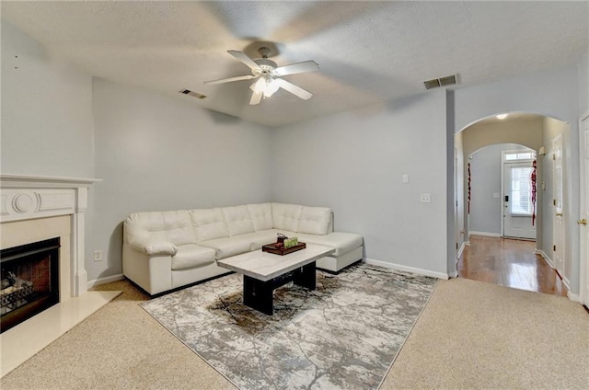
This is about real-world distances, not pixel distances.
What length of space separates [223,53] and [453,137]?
3.12 m

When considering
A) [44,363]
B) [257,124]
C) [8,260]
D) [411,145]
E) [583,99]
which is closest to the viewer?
[44,363]

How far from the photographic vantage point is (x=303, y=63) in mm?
2234

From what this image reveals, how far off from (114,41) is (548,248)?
685cm

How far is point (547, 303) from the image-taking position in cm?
280

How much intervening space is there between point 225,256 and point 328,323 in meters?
1.73

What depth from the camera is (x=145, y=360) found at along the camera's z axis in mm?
1889

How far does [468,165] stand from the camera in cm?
644

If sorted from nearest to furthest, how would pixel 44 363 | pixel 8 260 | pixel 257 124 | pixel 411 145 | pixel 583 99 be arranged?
pixel 44 363 → pixel 8 260 → pixel 583 99 → pixel 411 145 → pixel 257 124

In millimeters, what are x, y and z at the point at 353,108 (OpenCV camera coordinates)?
(985, -1428, 4363)

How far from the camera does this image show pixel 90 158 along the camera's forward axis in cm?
317

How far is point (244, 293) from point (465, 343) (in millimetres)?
2005

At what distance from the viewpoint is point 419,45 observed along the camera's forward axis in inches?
97.0

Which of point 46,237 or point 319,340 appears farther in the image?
point 46,237

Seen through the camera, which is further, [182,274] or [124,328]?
[182,274]

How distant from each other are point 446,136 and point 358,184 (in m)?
1.43

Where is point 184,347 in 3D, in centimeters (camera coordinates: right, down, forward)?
(-85, 118, 204)

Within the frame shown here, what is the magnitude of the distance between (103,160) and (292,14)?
9.49 feet

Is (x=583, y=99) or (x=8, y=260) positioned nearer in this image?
(x=8, y=260)

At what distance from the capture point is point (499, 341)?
6.88 feet

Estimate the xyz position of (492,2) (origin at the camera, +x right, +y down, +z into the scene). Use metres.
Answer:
(1.43, -1.39, 1.90)

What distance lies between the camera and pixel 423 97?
368 cm

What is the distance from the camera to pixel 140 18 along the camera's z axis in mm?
2090
